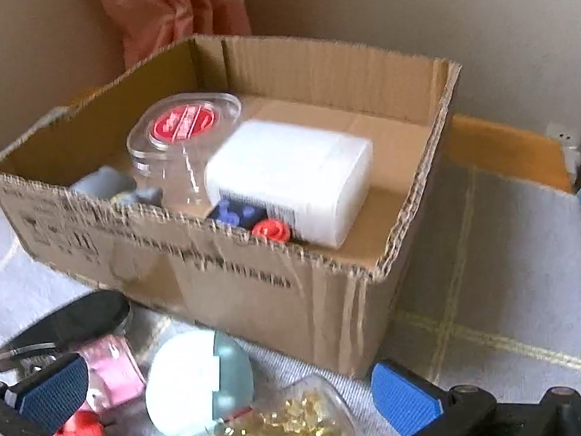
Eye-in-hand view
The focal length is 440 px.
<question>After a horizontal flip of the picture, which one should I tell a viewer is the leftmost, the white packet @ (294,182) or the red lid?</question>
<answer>the white packet</answer>
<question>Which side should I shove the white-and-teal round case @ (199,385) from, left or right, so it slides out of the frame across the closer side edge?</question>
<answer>right</answer>
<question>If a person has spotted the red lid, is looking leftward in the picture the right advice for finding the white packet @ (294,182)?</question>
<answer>no</answer>
